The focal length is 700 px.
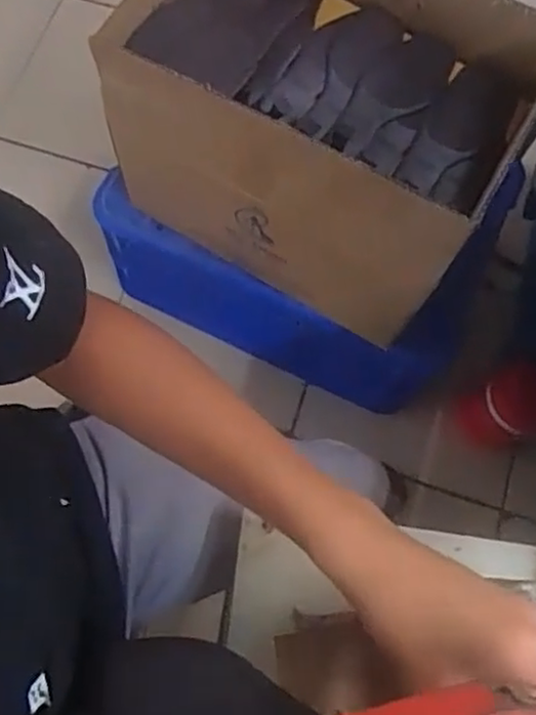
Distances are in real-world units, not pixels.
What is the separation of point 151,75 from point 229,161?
5.12 inches

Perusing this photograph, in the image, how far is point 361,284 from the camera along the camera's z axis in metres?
0.881

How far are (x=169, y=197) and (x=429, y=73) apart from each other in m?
0.366

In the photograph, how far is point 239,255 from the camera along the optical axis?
983 mm

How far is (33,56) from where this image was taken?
161.9 centimetres

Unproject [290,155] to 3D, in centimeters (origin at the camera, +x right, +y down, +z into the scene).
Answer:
(2.3, -21.0, 71.6)

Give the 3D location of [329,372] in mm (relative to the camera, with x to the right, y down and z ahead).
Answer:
(101, 22, 1183)

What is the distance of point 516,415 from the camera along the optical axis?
114.9cm

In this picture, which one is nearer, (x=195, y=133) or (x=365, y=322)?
(x=195, y=133)

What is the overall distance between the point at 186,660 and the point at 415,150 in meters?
0.605

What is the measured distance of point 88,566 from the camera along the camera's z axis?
560 mm

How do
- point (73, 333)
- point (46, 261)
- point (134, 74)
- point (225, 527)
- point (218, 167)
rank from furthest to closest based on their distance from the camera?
point (218, 167) > point (134, 74) > point (225, 527) > point (73, 333) > point (46, 261)

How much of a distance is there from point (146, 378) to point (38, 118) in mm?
1482

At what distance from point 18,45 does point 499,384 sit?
4.380ft

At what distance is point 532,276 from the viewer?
108.6 cm

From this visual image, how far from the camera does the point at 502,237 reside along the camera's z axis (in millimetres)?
1091

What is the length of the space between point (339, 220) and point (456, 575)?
1.610 feet

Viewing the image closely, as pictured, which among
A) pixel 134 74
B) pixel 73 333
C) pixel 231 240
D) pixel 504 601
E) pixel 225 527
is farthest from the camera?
pixel 231 240

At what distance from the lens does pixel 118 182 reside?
1063 mm

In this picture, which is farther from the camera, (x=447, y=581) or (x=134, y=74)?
(x=134, y=74)

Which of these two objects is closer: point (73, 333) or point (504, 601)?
point (504, 601)

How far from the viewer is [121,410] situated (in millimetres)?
433

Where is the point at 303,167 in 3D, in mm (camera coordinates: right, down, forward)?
(37, -199, 723)
